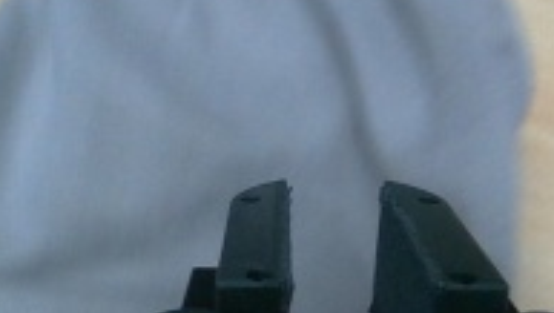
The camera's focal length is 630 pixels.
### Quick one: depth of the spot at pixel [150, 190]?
0.163 m.

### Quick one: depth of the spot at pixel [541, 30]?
0.197 m.

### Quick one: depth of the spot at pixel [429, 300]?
0.076 m.

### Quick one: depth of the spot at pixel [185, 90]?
0.187 m.

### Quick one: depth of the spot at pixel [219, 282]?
0.076 m.

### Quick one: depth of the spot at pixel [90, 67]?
0.188 m.

